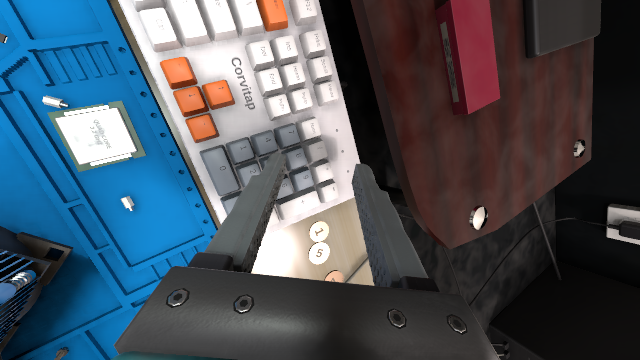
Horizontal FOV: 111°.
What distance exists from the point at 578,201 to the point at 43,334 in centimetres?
95.1

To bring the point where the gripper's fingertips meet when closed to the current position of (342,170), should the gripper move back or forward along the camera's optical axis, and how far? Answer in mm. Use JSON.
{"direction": "forward", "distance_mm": 34}

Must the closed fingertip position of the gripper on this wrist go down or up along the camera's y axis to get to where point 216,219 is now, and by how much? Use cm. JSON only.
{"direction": "down", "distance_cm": 4.1}

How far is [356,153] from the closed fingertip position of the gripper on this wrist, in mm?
52

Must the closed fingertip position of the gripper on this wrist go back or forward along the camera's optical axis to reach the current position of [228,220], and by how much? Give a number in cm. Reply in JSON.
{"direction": "back", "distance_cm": 7.6}

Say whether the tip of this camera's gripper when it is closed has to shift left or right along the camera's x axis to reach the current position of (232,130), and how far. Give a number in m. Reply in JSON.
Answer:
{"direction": "left", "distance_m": 0.065}

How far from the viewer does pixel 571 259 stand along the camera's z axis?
637 mm

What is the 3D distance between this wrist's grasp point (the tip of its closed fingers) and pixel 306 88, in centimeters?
6.3

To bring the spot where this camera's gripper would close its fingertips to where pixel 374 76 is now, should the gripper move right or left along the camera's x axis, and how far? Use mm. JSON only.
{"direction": "right", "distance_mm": 41}

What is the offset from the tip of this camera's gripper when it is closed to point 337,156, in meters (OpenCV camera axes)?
(0.016, -0.012, 0.030)

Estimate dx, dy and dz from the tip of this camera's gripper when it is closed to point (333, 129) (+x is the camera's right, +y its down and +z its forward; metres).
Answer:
(0.012, -0.035, 0.025)

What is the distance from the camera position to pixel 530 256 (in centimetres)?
60.4

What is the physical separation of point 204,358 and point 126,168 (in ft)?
0.53

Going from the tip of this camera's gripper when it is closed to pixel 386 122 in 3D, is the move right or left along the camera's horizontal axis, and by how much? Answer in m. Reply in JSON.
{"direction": "right", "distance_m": 0.053}

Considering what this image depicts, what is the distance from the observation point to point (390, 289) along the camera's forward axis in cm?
6.2

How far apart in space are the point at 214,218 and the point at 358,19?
0.19 metres

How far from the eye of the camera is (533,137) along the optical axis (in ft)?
0.84

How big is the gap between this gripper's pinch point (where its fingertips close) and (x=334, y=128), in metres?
0.05

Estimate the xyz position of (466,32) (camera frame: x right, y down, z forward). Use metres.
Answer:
(0.113, -0.113, 0.172)

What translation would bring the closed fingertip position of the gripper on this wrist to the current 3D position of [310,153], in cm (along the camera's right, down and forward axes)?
(-0.7, -1.3, 1.3)
